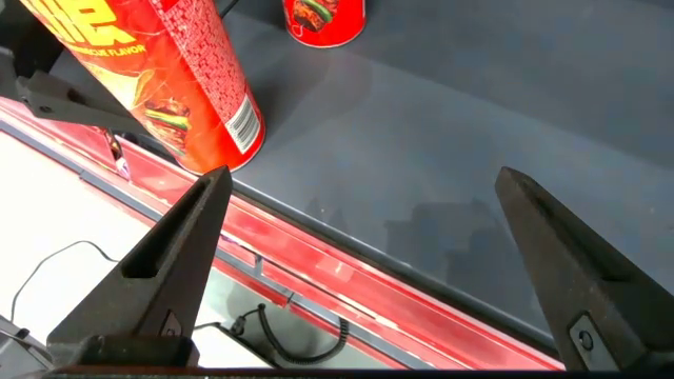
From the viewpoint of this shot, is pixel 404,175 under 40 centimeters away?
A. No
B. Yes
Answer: B
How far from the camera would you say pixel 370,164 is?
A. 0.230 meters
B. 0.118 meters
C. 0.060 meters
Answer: A
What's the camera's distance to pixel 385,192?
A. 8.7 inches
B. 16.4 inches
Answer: A
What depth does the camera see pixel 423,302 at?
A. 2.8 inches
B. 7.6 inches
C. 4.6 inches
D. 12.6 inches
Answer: B
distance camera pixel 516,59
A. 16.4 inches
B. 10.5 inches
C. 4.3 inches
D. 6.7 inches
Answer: B
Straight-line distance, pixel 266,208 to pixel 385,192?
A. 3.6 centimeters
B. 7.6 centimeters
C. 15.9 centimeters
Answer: B
